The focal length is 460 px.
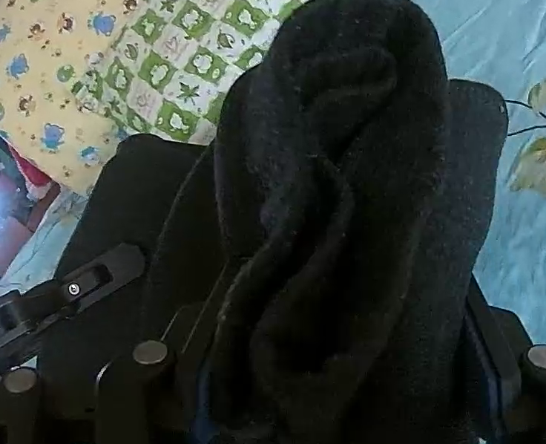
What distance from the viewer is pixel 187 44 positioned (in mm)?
494

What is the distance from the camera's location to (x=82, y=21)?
552 millimetres

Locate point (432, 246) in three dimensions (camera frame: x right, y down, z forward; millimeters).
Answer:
(34, 6, 93)

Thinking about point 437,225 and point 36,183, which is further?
point 36,183

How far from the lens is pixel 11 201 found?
8.474ft

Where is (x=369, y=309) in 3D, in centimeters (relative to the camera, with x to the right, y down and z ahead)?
(1.9, 1.8, 8.8)

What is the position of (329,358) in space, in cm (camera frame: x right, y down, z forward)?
(1.0, 2.7, 8.8)

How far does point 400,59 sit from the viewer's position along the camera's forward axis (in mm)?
101

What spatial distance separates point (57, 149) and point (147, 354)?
56.6cm

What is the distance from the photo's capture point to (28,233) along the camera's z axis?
2.461 metres

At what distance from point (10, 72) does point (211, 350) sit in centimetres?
63.6

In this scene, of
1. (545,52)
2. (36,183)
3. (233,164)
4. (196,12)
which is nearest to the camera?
(233,164)

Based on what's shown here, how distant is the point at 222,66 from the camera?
497mm

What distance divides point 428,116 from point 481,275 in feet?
0.367

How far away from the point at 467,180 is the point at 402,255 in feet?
0.093

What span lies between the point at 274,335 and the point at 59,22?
0.625 metres

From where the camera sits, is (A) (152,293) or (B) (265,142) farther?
(A) (152,293)

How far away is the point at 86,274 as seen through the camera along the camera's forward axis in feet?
0.654

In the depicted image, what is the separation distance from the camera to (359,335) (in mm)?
87

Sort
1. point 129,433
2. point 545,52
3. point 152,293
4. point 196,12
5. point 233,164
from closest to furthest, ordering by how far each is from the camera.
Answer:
point 129,433 < point 233,164 < point 152,293 < point 545,52 < point 196,12

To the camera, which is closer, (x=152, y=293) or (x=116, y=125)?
(x=152, y=293)

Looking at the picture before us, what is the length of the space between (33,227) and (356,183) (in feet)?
9.038

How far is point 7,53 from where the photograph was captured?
0.557 m
